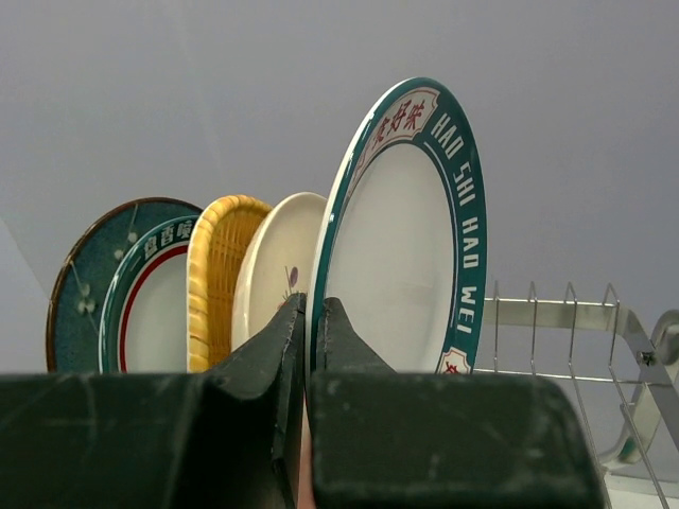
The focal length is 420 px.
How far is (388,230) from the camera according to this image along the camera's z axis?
206 mm

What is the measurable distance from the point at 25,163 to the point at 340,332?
652mm

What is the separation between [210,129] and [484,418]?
1.675ft

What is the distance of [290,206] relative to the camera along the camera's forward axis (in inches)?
9.90

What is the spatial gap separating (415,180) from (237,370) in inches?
6.29

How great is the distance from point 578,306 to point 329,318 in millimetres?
314

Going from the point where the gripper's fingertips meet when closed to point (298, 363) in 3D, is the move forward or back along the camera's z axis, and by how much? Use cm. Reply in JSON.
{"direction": "back", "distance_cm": 4.8}

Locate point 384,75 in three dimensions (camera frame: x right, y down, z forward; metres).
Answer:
(0.053, -0.183, 0.416)

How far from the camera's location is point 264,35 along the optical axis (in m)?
0.425

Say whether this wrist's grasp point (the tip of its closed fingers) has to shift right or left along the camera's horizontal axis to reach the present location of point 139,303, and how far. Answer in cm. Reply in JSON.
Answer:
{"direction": "left", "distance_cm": 12.0}

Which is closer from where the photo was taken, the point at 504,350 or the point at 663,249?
the point at 663,249

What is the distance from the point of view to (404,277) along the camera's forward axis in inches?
8.92

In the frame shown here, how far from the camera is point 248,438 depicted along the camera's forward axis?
0.052 m

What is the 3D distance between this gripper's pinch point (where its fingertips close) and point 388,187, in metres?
0.078

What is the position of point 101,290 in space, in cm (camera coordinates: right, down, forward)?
(-14.8, 2.0, 26.6)

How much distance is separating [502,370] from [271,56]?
47.5cm

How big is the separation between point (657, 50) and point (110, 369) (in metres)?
0.479

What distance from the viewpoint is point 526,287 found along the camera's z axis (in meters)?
0.487

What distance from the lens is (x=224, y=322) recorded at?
22.6cm

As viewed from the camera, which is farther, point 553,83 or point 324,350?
point 553,83

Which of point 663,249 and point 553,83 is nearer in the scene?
point 553,83

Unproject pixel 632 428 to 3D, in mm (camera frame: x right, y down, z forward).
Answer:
(245, 139, 335)

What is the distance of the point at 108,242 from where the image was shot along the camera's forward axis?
0.272 m

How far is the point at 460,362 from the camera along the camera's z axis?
0.872 feet

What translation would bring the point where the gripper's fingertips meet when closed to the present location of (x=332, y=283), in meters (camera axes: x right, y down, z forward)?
(0.006, -0.007, 0.019)

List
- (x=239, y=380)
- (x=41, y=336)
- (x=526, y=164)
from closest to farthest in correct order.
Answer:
(x=239, y=380)
(x=526, y=164)
(x=41, y=336)

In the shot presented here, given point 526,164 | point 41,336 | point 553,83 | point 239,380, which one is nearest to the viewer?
point 239,380
